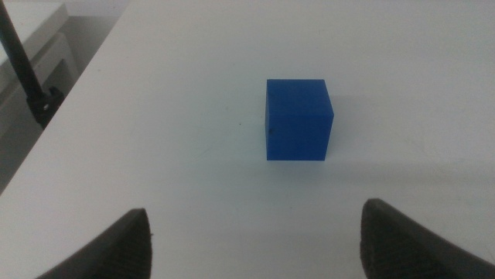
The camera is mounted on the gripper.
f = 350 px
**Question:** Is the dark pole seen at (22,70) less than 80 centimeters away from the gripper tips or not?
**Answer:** Yes

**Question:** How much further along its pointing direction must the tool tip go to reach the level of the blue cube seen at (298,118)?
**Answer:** 14.5 centimeters

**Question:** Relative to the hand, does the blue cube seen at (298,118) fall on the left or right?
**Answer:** Right

